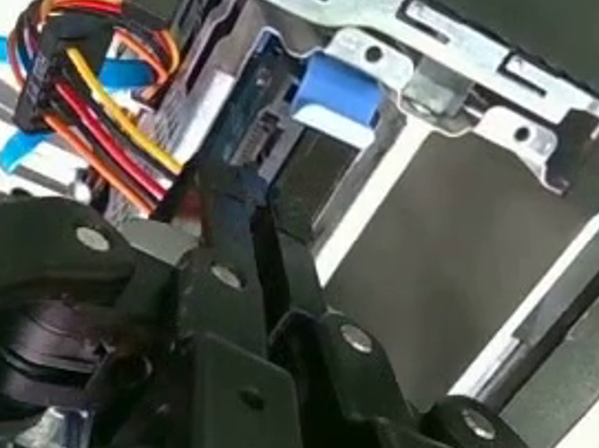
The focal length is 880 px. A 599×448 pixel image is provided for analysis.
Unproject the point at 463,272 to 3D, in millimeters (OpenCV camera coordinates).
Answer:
(44, 14, 249)

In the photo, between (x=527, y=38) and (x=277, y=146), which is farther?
(x=277, y=146)

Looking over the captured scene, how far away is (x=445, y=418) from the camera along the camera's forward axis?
0.402 feet

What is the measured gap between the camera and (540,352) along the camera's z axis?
194 mm

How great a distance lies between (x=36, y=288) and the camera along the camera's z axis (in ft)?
0.313

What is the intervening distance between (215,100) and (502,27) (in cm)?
5.8

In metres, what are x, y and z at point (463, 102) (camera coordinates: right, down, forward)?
(0.032, -0.024, 0.181)

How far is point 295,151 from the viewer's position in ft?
0.601

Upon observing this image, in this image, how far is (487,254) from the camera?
0.779ft

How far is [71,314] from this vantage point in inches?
4.07

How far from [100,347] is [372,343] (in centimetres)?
4.0

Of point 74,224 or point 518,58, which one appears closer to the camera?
point 74,224

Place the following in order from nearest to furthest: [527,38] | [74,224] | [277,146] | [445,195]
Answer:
[74,224]
[527,38]
[277,146]
[445,195]

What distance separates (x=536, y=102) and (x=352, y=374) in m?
0.077

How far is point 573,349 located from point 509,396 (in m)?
0.017

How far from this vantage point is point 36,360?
10.6cm

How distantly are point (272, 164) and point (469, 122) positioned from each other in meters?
0.040

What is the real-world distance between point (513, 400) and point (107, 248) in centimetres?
11.9

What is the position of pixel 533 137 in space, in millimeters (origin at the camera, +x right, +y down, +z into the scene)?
(46, -17, 184)

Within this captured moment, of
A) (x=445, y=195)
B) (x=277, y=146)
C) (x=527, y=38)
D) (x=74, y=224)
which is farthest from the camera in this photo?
(x=445, y=195)

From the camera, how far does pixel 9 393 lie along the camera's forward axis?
4.17 inches

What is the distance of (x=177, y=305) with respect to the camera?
10.8cm
